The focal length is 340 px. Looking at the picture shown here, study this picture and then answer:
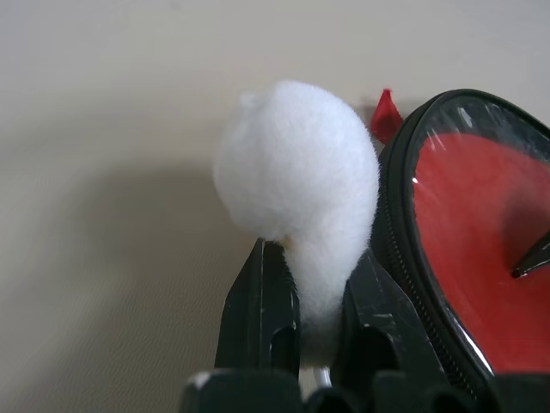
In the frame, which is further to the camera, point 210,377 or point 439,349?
point 439,349

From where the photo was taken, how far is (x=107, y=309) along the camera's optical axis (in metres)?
0.093

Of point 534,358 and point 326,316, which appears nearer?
point 326,316

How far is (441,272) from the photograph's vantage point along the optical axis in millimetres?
112

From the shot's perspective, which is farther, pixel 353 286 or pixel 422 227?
pixel 422 227

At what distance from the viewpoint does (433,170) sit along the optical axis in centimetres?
13.7

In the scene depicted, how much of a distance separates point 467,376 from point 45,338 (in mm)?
110

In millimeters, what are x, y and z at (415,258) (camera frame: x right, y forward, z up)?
(42, 101, -15)

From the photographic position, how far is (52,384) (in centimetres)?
8.1

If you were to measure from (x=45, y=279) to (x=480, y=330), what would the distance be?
0.130 metres

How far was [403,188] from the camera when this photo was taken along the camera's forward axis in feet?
0.372

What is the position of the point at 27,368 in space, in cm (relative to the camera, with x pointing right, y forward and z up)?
(-6.0, 8.1, -3.9)

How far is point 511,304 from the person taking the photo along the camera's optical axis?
117 mm

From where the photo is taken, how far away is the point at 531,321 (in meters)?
0.116

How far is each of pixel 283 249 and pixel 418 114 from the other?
0.349ft

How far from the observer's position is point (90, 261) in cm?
9.8

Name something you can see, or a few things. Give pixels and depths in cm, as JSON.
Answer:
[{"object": "pom-pom", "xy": [296, 185], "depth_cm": 6.0}]
